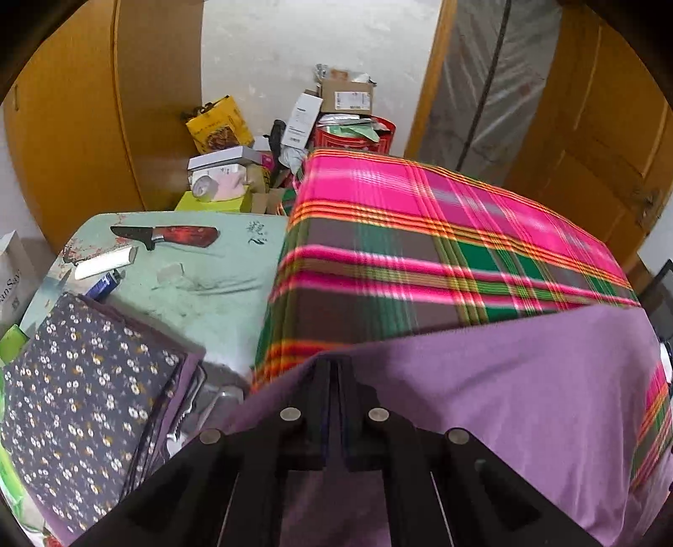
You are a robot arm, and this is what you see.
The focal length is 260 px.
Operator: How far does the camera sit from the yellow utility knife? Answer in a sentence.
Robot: The camera can't see the yellow utility knife from here.
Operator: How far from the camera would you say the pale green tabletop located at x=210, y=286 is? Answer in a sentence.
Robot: The pale green tabletop located at x=210, y=286 sits about 30.3 centimeters away.
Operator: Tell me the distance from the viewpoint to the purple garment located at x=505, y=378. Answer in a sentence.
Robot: It's 12.8 centimeters away.
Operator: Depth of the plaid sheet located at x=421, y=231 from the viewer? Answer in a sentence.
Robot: The camera is 21.8 centimeters from the plaid sheet located at x=421, y=231.
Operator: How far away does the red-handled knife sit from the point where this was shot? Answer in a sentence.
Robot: It's 33.2 centimeters away.
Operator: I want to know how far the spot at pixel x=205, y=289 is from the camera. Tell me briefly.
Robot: 29.9 centimeters.
